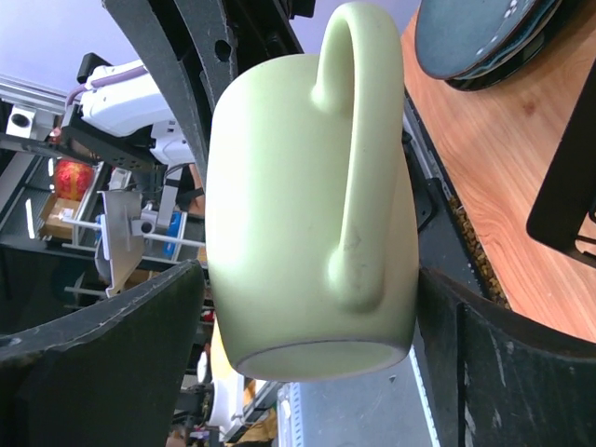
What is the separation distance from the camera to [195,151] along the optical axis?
7.35 inches

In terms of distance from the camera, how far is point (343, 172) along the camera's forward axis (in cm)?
11.3

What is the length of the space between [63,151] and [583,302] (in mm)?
755

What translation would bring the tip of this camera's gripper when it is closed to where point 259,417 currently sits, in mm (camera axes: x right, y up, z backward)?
(-91, -431, -779)

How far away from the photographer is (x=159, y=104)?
15.81 inches

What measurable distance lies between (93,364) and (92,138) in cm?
44.0

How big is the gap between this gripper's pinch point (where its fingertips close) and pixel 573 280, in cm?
25.5

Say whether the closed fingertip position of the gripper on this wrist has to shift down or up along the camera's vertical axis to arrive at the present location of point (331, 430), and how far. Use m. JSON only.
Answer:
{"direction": "down", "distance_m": 0.294}

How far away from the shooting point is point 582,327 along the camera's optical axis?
280 mm

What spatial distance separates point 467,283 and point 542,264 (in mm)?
87

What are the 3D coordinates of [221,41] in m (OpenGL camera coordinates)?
(-0.033, 0.080, -0.177)

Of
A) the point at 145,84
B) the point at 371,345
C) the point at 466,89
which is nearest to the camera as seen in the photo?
the point at 371,345

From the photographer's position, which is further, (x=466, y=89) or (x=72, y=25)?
(x=72, y=25)

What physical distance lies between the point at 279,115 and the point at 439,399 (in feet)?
0.313

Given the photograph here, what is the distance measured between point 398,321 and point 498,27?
37.3 cm

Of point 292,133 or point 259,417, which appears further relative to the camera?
point 259,417

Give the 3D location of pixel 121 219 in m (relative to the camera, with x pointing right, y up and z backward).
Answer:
(-0.355, 0.009, -0.830)

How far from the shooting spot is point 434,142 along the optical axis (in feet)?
1.653

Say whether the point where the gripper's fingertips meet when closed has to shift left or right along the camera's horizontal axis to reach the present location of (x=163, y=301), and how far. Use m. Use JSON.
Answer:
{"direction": "left", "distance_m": 0.041}

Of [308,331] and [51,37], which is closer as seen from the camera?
[308,331]

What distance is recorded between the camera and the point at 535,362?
2.33 inches

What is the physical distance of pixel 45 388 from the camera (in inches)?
2.62

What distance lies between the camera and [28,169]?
4.218m

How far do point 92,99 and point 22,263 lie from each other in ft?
15.217

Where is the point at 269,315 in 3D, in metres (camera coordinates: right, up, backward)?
(-0.007, -0.025, -0.110)

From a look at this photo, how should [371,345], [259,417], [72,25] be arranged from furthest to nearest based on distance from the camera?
1. [259,417]
2. [72,25]
3. [371,345]

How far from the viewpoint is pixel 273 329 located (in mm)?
109
